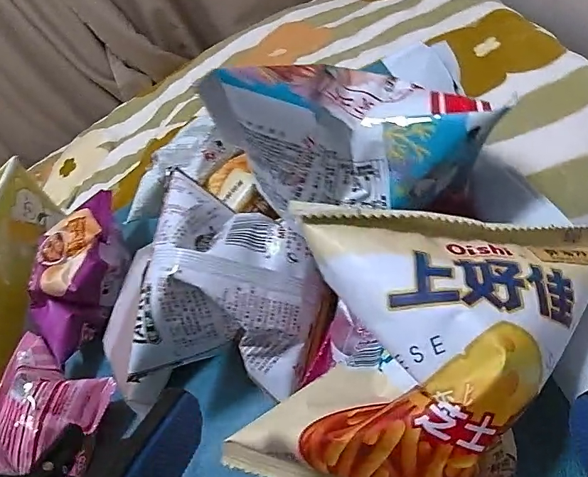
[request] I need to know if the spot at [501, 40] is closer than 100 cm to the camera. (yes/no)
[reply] Yes.
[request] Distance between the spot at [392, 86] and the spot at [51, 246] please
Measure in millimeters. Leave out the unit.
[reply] 297
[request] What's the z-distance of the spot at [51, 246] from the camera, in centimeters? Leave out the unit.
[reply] 32.8
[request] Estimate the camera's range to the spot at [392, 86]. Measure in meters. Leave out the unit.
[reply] 0.178
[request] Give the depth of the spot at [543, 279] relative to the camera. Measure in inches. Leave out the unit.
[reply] 4.4
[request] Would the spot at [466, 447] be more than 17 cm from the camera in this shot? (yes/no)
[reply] No.
